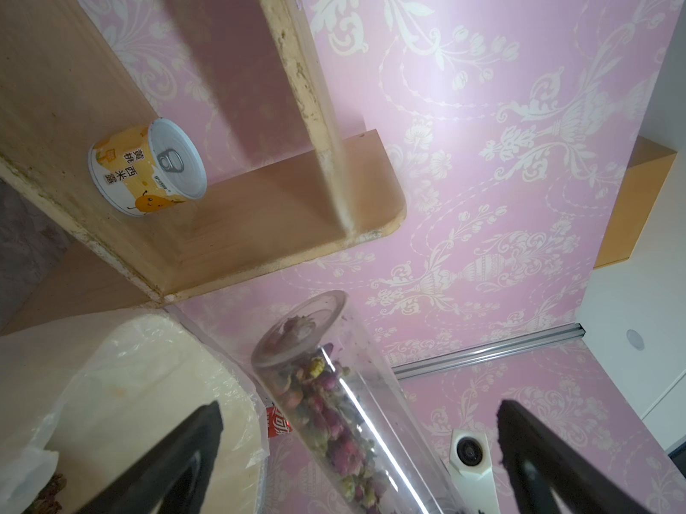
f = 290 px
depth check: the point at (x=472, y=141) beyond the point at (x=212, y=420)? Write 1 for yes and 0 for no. 1
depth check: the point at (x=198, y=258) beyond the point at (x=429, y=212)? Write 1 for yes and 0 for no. 0
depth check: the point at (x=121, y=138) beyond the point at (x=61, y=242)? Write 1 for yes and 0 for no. 0
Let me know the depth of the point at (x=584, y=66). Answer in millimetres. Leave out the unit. 405
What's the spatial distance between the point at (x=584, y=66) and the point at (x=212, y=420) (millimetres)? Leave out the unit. 598
